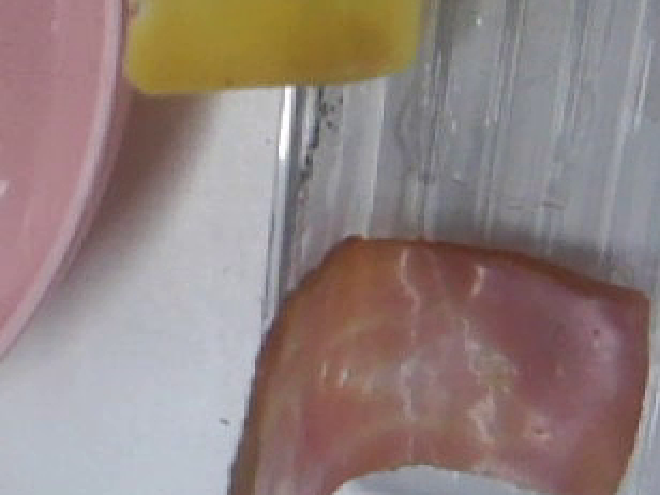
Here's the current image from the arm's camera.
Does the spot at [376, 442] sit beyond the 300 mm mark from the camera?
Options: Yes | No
No
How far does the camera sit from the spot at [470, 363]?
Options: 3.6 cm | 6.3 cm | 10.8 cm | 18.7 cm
18.7 cm
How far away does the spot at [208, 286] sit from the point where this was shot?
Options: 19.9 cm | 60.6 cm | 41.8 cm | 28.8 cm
19.9 cm
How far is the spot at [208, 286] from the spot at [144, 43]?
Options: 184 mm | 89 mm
89 mm
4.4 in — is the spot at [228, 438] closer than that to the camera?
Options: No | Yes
No
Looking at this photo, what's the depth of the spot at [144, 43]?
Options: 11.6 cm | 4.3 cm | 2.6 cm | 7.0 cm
11.6 cm
